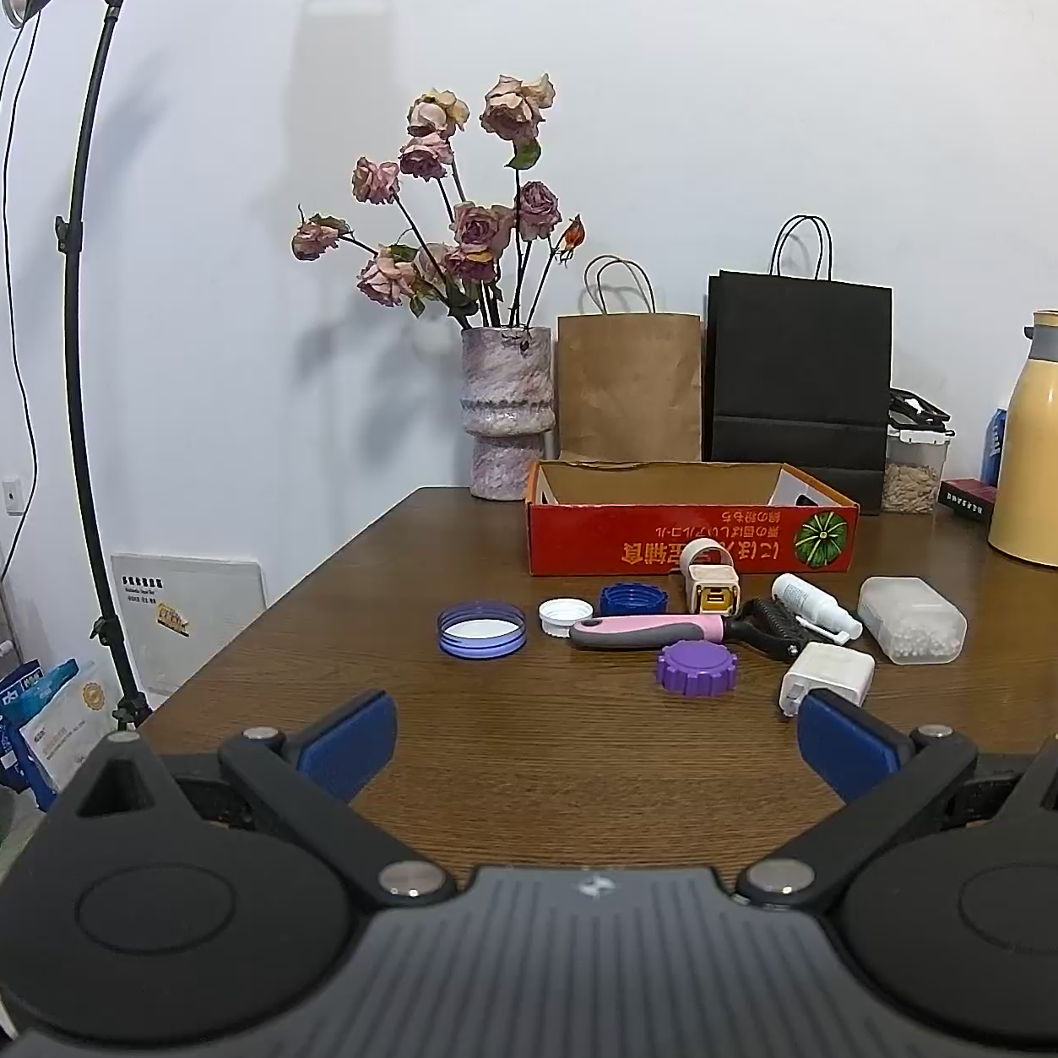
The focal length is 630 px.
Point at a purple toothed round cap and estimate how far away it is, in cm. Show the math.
Location: (693, 667)
Endpoints: (657, 667), (736, 667)
Apparent size = 736 - 657 = 79 px
True size ~ 5.3 cm
Distance = focal length * true size / apparent size = 630 * 5.3 / 79 = 42.3 cm
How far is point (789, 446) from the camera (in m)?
0.837
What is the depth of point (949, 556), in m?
0.683
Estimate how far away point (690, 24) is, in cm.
75.0
